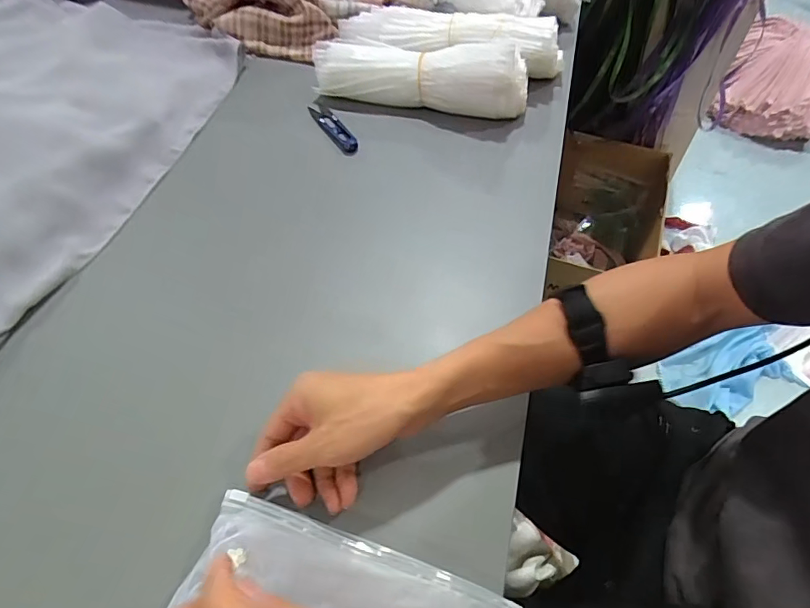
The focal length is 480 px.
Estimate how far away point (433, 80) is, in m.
0.546
